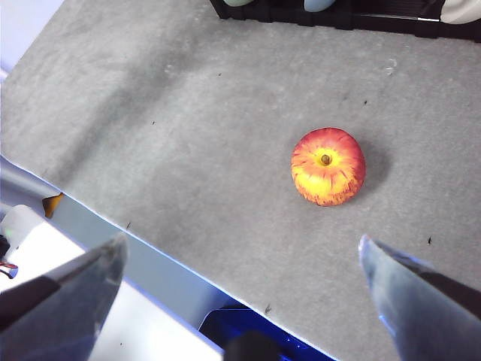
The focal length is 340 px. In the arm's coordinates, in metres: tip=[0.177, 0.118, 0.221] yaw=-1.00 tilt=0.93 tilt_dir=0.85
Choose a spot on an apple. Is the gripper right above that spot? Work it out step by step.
Apple: at (328, 165)
Going straight down, the gripper lands at: (327, 316)
Gap right in the picture ~ 0.023 m
Gap up in the picture ~ 0.118 m
Picture right, in the arm's axes = (cos(yaw), sin(yaw)) = (cos(-1.00), sin(-1.00)) = (0.540, -0.841)
Picture up, in the arm's axes = (-sin(yaw), cos(yaw)) = (0.841, 0.540)
Move = gap right * picture right + gap up * picture up = 0.023 * (0.540, -0.841) + 0.118 * (0.841, 0.540) = (0.112, 0.044) m
New position = tip + move = (0.177, 0.118) + (0.112, 0.044) = (0.289, 0.162) m
Distance to move = sqrt(0.112**2 + 0.044**2) = 0.120 m
Lined up (within 0.02 m)? 0.120 >= 0.02, so no
